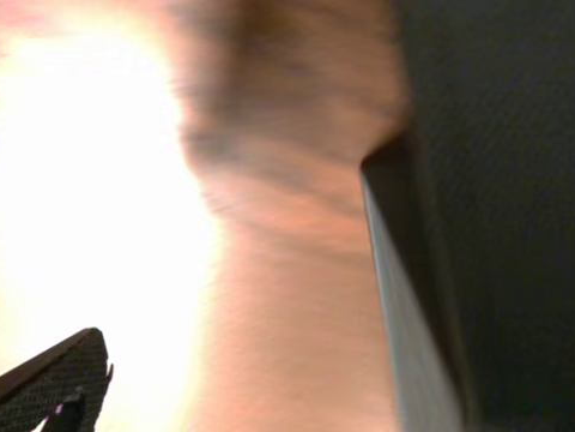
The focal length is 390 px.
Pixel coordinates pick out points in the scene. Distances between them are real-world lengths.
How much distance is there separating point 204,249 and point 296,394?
0.099m

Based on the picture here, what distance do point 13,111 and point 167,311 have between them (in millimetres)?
88

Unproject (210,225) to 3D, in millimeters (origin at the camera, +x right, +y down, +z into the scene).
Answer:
(-26, 3, 130)

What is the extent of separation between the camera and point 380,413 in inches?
7.97

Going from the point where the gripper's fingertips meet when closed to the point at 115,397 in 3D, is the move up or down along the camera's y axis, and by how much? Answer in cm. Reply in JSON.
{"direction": "down", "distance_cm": 5.5}

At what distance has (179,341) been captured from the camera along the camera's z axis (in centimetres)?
16.4

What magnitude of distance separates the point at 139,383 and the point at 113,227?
9.2 centimetres

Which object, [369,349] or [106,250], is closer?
[106,250]

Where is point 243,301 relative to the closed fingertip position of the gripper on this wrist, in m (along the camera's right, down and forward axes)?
(-0.013, -0.001, 0.057)

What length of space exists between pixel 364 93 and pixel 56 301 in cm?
13.7

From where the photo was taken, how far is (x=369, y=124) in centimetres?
11.2

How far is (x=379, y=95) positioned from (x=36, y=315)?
6.02 inches

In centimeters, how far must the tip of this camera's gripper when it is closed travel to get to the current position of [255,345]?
7.6

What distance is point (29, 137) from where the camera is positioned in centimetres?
11.0

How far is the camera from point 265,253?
0.139 metres

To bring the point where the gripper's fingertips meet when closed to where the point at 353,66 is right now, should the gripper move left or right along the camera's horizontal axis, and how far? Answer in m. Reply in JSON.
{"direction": "right", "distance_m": 0.022}

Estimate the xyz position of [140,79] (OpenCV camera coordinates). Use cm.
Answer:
(-3.9, -3.7, 10.2)

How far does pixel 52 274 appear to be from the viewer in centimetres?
14.0

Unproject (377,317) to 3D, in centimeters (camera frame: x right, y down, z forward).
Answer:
(3.7, 4.1, 16.0)

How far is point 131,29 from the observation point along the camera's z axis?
9.5 centimetres

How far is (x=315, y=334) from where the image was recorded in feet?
0.541

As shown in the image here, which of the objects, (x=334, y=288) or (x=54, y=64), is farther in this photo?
(x=334, y=288)

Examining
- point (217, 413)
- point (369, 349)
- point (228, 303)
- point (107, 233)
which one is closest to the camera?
point (107, 233)

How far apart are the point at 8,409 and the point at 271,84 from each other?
3.54 inches

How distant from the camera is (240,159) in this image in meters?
0.117

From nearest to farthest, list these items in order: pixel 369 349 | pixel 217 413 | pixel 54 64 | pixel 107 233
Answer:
1. pixel 54 64
2. pixel 107 233
3. pixel 369 349
4. pixel 217 413
